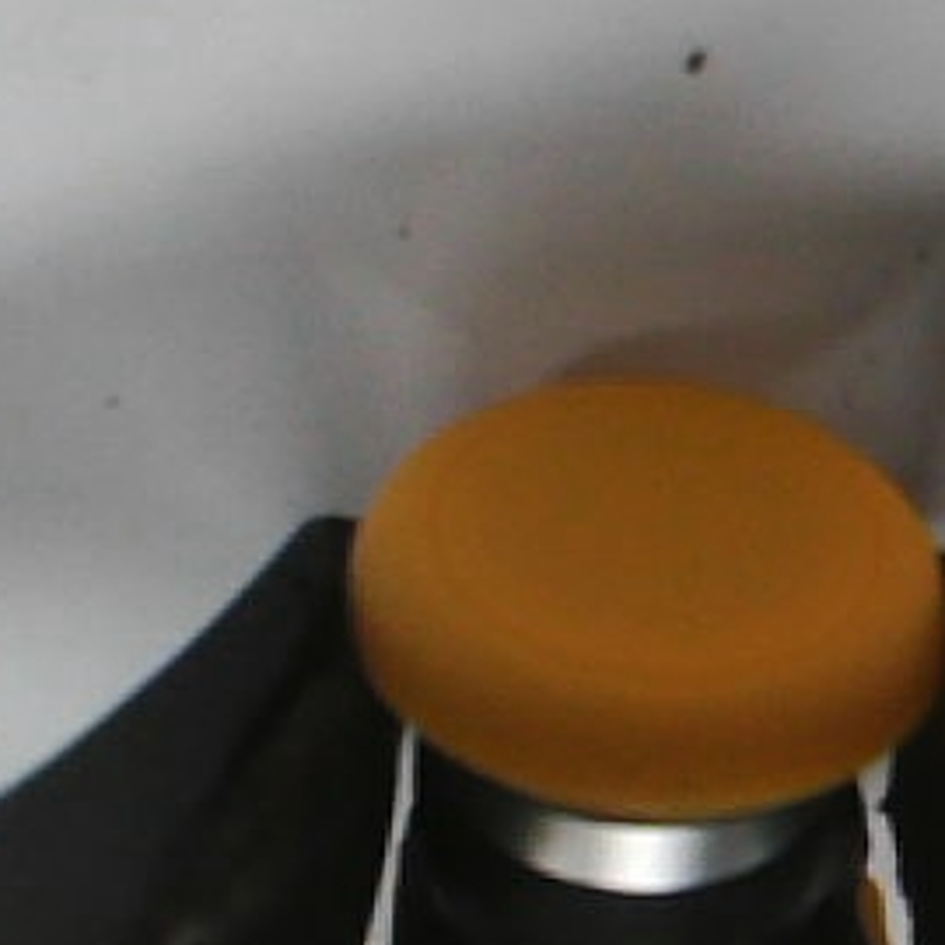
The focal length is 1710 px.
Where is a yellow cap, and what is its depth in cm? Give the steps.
Position in the image: (645, 600)
Endpoints: (355, 600), (943, 600)
Span in the image = 943 - 355 = 588 px
Real span ≈ 3.6 cm
Distance from the camera = focal length · real span / span in the image = 1710 · 3.6 / 588 = 10.5 cm
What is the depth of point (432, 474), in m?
0.110
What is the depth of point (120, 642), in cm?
13.0
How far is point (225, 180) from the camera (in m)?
0.116
